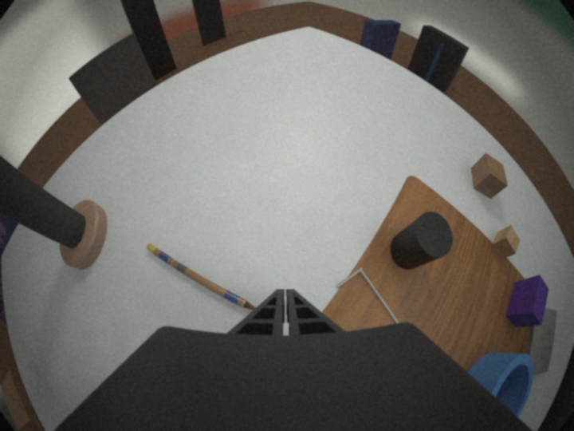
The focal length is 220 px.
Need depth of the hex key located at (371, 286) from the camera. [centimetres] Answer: 17 cm.
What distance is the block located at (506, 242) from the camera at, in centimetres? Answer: 16 cm.
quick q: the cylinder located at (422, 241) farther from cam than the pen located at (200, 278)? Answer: No.
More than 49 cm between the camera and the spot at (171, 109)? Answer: No.
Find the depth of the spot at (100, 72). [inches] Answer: 46 in.
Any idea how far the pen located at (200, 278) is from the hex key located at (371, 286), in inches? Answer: 6 in.
